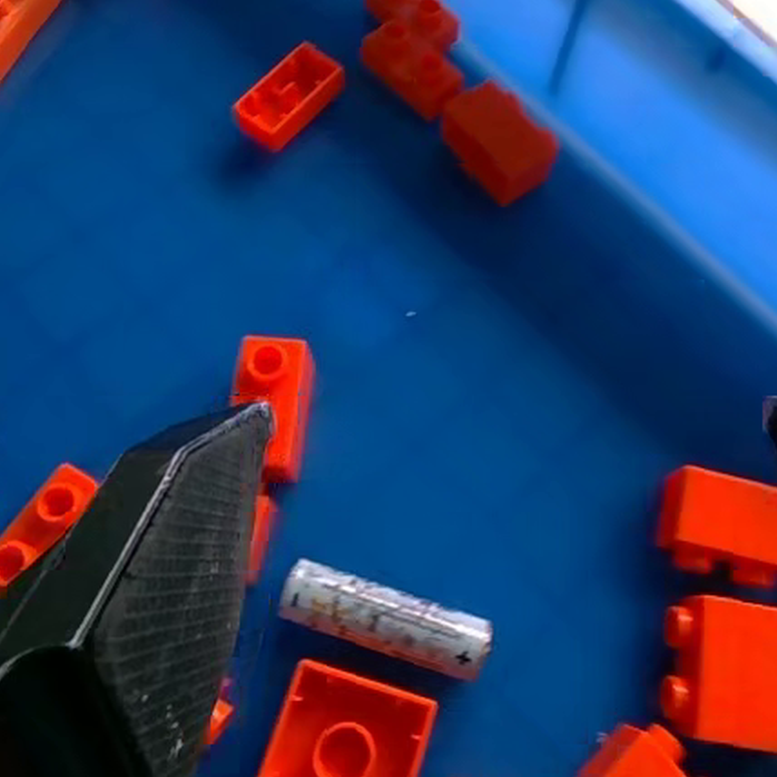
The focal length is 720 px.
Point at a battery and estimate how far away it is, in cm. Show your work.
Pixel: (385, 618)
Endpoints: (283, 585), (487, 655)
Span in pixels = √((487 - 283)² + (655 - 585)²) = 216 px
Actual span ≈ 4.4 cm
Depth = focal length × actual span / span in pixels = 720 × 4.4 / 216 = 14.7 cm
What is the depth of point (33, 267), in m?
0.179
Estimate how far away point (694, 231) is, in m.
0.197
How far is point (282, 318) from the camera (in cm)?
18.2
